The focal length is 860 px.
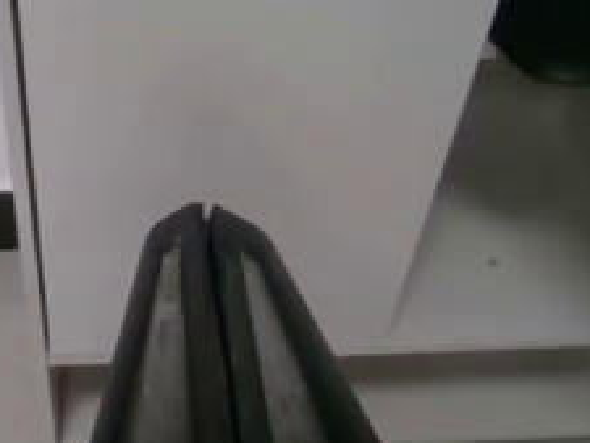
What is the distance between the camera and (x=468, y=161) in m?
0.924

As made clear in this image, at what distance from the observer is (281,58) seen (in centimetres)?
51.6

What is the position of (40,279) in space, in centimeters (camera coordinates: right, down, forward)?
(-17.7, 4.0, 57.8)

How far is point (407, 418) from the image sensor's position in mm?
842

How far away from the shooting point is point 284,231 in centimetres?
60.8

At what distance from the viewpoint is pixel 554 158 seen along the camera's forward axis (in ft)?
3.121

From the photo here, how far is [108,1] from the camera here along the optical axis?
46.2cm

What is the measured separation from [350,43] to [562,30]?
18.4 cm

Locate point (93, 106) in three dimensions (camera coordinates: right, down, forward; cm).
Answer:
(-12.0, -6.9, 50.3)

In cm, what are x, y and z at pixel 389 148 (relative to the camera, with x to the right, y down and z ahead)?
(5.8, -4.7, 58.2)

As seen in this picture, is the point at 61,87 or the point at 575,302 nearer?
the point at 61,87

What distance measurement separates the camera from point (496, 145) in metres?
0.947

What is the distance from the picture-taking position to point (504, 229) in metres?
0.864

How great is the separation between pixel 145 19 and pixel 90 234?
161mm

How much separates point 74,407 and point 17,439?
0.067 m

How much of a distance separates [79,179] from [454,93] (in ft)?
0.787

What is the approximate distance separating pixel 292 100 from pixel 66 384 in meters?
0.416

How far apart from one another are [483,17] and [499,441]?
47.5 cm

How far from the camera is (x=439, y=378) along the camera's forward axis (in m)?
0.879
